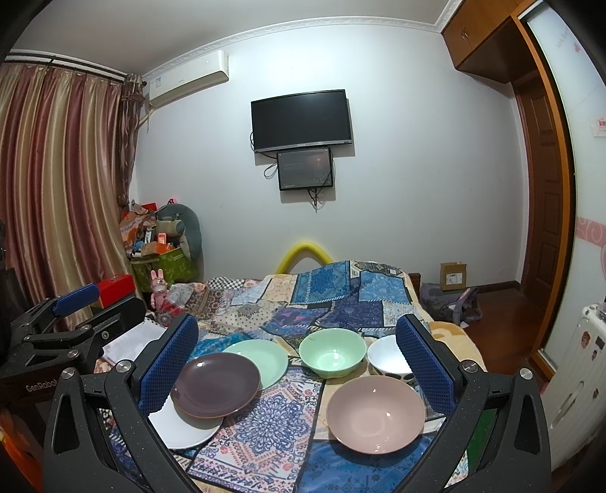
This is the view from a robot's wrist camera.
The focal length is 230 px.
Depth-wise, which is further back, the spot at x=339, y=63 or the white bowl at pixel x=388, y=358?
a: the white bowl at pixel x=388, y=358
b: the spot at x=339, y=63
b
Give me the depth of the cardboard box at pixel x=453, y=277.
a: 685 mm
b: 1398 mm
b
Estimate the camera's range to the white plate at pixel x=186, y=427.
a: 209 mm
b: 95 mm
c: 141 mm
d: 311 mm
d
the depth at the pink bowl at pixel x=376, y=413?
a: 321 mm
b: 469 mm
a
Under 250 mm from the camera, the green bowl at pixel x=332, y=352?
a: Yes
b: No
b
